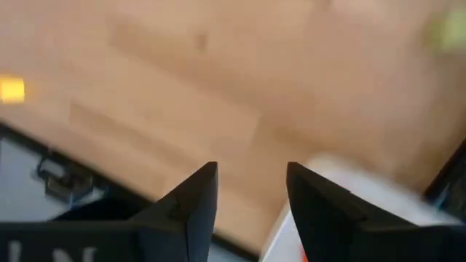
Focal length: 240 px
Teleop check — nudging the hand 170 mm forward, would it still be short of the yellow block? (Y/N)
Y
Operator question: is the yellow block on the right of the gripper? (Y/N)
N
